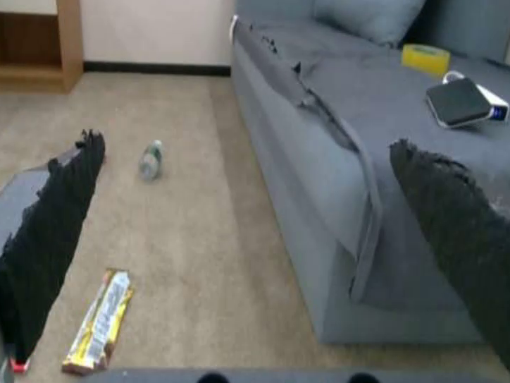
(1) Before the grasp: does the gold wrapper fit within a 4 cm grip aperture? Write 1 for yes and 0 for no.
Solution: 0
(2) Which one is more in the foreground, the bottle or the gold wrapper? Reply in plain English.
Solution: It looks like the gold wrapper is nearer.
